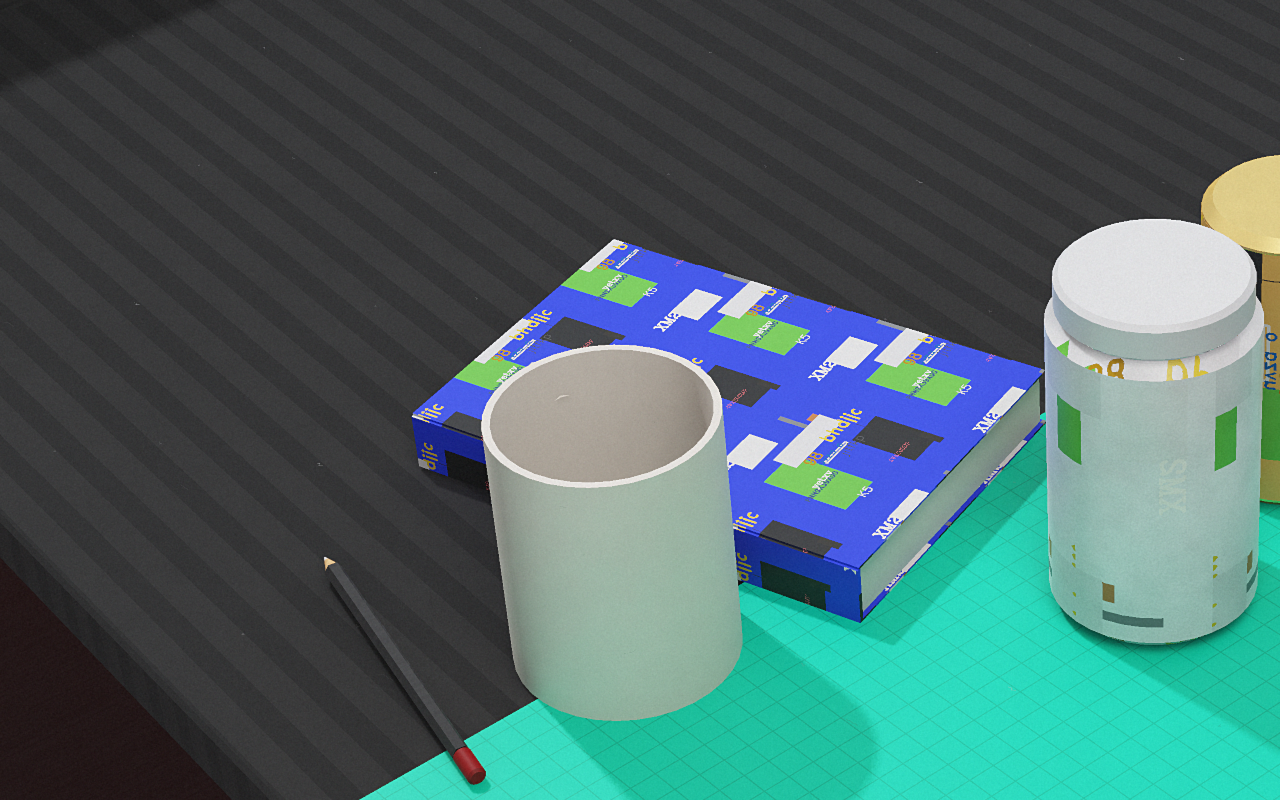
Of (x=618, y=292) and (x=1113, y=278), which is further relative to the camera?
(x=618, y=292)

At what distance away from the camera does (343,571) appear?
4.328 ft

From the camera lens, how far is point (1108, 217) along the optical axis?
1489 millimetres

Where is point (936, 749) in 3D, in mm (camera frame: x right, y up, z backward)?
(106, -124, -1217)

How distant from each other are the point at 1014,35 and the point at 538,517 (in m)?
0.52

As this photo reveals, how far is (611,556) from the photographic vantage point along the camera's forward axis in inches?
47.23

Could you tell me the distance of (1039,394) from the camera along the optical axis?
1.36 meters

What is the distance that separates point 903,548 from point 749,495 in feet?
0.20

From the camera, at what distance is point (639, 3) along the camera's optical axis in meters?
1.68

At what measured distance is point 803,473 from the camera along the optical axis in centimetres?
131.3

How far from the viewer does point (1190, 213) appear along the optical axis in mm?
1486

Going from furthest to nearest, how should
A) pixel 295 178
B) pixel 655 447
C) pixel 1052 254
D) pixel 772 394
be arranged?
pixel 295 178 → pixel 1052 254 → pixel 772 394 → pixel 655 447

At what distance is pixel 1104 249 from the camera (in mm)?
1209

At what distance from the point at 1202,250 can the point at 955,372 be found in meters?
0.18

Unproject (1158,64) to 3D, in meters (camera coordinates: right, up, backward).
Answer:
(0.241, 0.156, -1.591)

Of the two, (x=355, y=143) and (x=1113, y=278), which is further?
(x=355, y=143)

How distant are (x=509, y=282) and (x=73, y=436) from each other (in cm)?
20.2
